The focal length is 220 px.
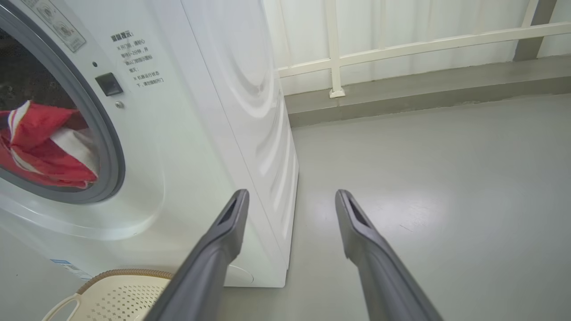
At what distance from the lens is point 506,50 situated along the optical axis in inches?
39.95

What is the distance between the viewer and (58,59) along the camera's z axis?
0.219 meters

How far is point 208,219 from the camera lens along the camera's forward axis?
33.6 centimetres

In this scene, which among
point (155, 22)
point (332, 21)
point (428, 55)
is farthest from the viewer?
point (428, 55)

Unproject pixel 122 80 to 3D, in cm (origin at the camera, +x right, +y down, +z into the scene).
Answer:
(-17.0, -10.4, 22.6)

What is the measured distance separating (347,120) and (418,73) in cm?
49.2

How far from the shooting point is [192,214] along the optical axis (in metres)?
0.331

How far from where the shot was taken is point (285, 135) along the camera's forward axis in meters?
0.643

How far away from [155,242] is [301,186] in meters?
0.473

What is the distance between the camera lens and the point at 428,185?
0.641 meters

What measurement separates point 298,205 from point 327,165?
214 millimetres

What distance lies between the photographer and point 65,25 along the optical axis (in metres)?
0.197

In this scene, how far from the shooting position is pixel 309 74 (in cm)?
115.8

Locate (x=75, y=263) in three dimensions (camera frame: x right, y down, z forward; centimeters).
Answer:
(-51.8, 21.2, 52.4)

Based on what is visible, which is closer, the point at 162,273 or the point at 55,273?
the point at 162,273

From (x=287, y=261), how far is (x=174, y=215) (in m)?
0.288

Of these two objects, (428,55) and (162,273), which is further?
(428,55)

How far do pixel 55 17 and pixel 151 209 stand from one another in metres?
0.264

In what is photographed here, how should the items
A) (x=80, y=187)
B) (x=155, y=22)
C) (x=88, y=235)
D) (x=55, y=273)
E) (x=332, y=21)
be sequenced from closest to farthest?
1. (x=155, y=22)
2. (x=80, y=187)
3. (x=88, y=235)
4. (x=55, y=273)
5. (x=332, y=21)

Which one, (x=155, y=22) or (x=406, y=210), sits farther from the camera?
(x=406, y=210)

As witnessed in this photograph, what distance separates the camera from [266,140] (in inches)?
17.61

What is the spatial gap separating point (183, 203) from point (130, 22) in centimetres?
21.7

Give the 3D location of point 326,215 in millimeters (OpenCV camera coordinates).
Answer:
(123, 109, 640)
